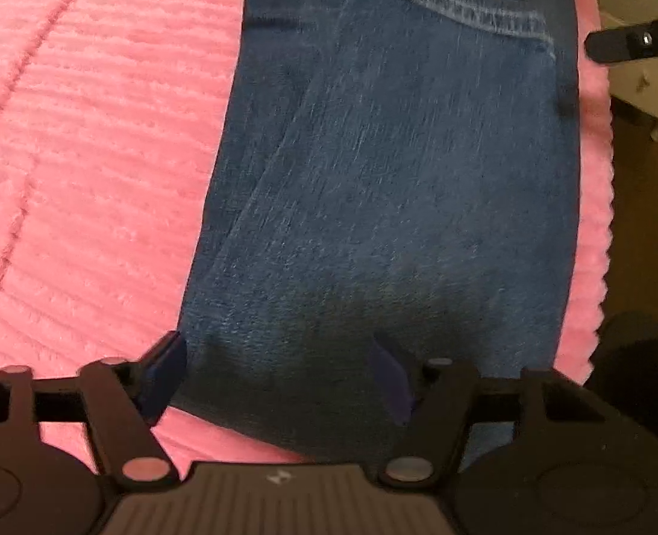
1. If you measured from the camera, would point column 437, row 115 or point column 56, row 431 be closer?
point column 56, row 431
2. If you measured from the camera, would point column 388, row 524 or point column 388, row 241 be closer?
point column 388, row 524
3. If you measured from the camera, would point column 235, row 44 or point column 34, row 236 be closer?
point column 34, row 236
4. If you measured from the camera, would point column 223, row 350 or the pink bedspread at column 16, row 119 be closer?
point column 223, row 350
5. Say how far point column 388, row 524 is from point column 388, row 241. In m, please.
0.178 m
6. Tell me the distance between the pink bedspread at column 16, row 119 and point column 223, row 350. In m, please.
0.218 m
7. In the actual world, point column 34, row 236 is how far from point column 235, row 44? In m, please.
0.172 m
8. Between point column 56, row 431 and point column 437, row 115, what's the distance? In m, please.
0.272 m
